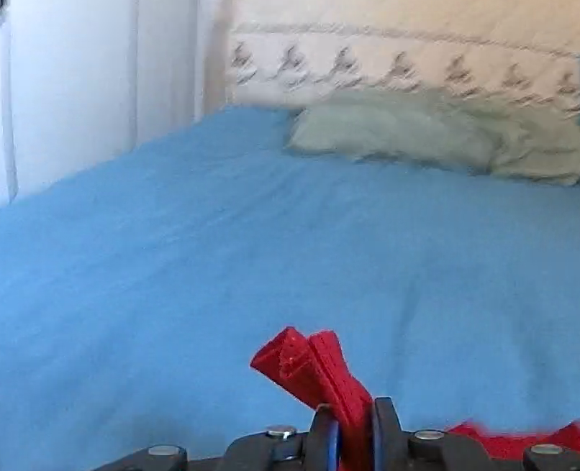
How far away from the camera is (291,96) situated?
1.444 meters

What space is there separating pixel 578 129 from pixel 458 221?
1.713 ft

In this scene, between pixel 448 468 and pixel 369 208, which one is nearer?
pixel 448 468

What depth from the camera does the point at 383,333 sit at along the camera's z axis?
1.390ft

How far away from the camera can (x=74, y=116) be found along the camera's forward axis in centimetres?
107.0

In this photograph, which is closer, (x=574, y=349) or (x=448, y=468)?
(x=448, y=468)

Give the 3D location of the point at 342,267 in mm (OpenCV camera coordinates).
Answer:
(54, 33, 546)

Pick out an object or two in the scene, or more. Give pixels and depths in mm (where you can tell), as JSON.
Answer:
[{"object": "red garment", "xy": [310, 375]}, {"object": "pale green pillow", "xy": [436, 134], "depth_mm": 1030}]

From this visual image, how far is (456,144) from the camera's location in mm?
1015

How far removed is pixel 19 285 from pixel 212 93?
123.8cm

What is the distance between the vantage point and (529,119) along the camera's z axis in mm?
1036

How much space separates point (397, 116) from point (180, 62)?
0.740 m

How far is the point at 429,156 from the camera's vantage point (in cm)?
102.2

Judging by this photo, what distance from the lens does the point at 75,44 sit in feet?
3.380

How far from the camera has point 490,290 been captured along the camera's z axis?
0.506 m

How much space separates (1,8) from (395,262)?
2.665 feet

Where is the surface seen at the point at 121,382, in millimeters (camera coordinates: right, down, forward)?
(-119, 99, 348)

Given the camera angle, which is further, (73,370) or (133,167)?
(133,167)
